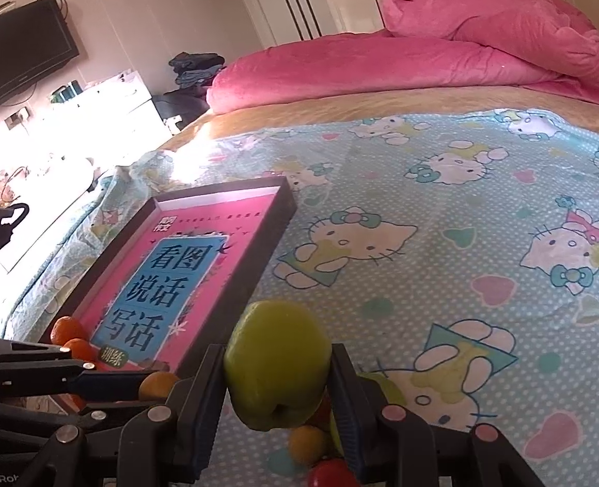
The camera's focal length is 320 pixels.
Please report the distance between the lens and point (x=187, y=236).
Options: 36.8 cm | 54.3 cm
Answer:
36.8 cm
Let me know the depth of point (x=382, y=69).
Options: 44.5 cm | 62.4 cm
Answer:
62.4 cm
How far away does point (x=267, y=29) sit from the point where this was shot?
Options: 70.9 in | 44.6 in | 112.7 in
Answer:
112.7 in
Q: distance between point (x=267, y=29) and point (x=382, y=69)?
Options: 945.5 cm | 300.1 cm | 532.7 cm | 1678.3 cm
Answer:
300.1 cm
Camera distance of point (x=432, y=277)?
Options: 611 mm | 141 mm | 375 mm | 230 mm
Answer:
230 mm
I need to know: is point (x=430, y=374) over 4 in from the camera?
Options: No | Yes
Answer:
Yes
